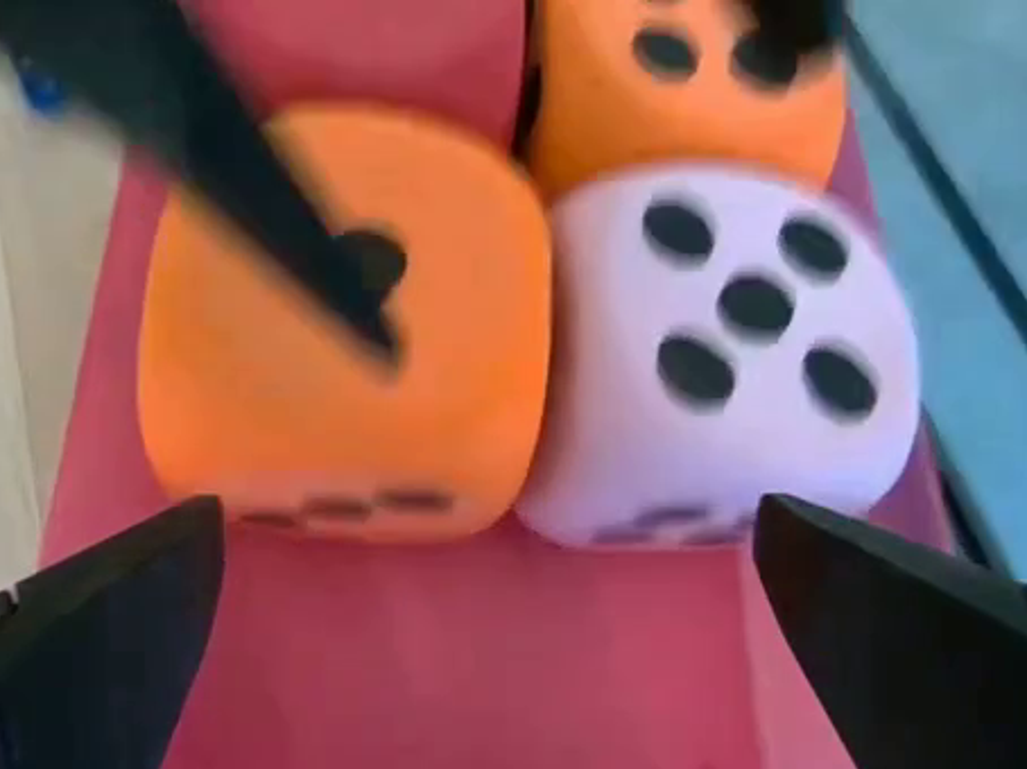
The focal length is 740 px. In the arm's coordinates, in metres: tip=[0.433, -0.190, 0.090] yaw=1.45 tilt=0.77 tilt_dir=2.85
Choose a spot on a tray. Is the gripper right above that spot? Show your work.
Tray: at (458, 679)
Where the gripper would land: (413, 610)
Gap right in the image ≈ 0.012 m
Gap up in the image ≈ -0.018 m
Image right, in the arm's axes = (cos(yaw), sin(yaw)) = (cos(1.45), sin(1.45)) = (0.121, 0.993)
Image up, in the arm's axes = (-sin(yaw), cos(yaw)) = (-0.993, 0.121)
Move = gap right · image right + gap up · image up = 0.012 · (0.121, 0.993) + (-0.018) · (-0.993, 0.121) = (0.019, 0.010) m
New position = tip + move = (0.433, -0.190) + (0.019, 0.010) = (0.452, -0.180) m
Distance to move = √(0.019² + 0.010²) = 0.021 m
Lined up (within 0.02 m)? 0.021 ≥ 0.02, so no
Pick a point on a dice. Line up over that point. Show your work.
Dice: at (272, 390)
Where the gripper would land: (413, 610)
Gap right in the image ≈ -0.037 m
Gap up in the image ≈ 0.028 m
Image right, in the arm's axes = (cos(yaw), sin(yaw)) = (cos(1.45), sin(1.45)) = (0.121, 0.993)
Image up, in the arm's axes = (-sin(yaw), cos(yaw)) = (-0.993, 0.121)
Move = gap right · image right + gap up · image up = -0.037 · (0.121, 0.993) + 0.028 · (-0.993, 0.121) = (-0.032, -0.033) m
New position = tip + move = (0.433, -0.190) + (-0.032, -0.033) = (0.401, -0.223) m
Distance to move = √((-0.032)² + (-0.033)²) = 0.046 m
Lined up to begin with (within 0.02 m)? 0.046 ≥ 0.02, so no
